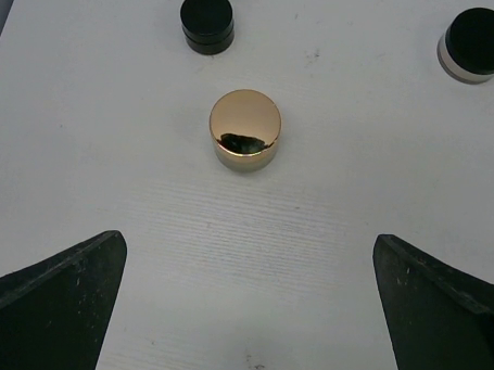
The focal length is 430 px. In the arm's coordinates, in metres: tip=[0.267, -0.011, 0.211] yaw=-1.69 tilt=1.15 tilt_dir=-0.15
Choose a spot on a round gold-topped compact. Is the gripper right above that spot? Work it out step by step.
Round gold-topped compact: at (244, 128)
Going straight down, the gripper lands at: (244, 279)
Gap right in the picture ≈ -0.002 m
Gap up in the picture ≈ 0.108 m
Picture right, in the arm's axes = (cos(yaw), sin(yaw)) = (cos(-1.69), sin(-1.69)) = (-0.119, -0.993)
Picture up, in the arm's axes = (-sin(yaw), cos(yaw)) = (0.993, -0.119)
Move = gap right × picture right + gap up × picture up = -0.002 × (-0.119, -0.993) + 0.108 × (0.993, -0.119) = (0.107, -0.011) m
Goal = tip + move = (0.267, -0.011) + (0.107, -0.011) = (0.374, -0.022) m
Distance to move = √(0.107² + (-0.011)²) = 0.108 m
Lined up (within 0.02 m)? 0.108 ≥ 0.02, so no
